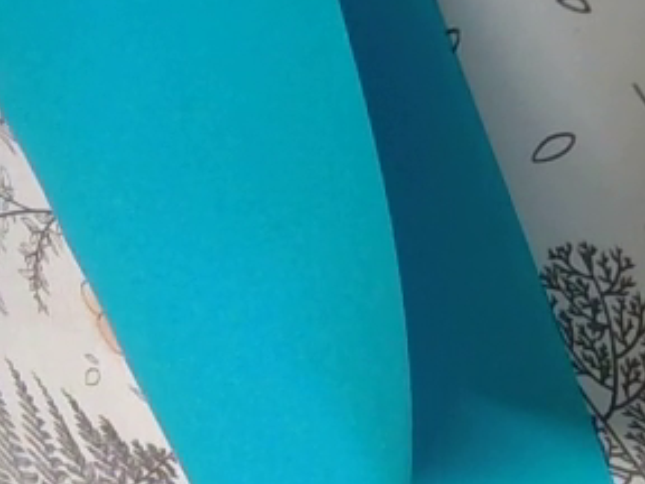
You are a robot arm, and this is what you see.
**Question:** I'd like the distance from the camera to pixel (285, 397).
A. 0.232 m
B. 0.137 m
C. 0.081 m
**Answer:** B. 0.137 m

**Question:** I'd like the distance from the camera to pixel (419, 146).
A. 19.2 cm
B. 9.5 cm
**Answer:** B. 9.5 cm

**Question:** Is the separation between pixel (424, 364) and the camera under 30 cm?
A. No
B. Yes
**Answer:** B. Yes

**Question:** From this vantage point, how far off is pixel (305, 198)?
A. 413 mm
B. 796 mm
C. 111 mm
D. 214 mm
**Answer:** C. 111 mm

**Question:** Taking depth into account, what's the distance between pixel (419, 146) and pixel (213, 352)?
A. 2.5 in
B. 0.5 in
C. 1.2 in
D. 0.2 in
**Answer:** A. 2.5 in

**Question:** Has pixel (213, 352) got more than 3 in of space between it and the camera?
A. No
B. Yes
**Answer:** B. Yes

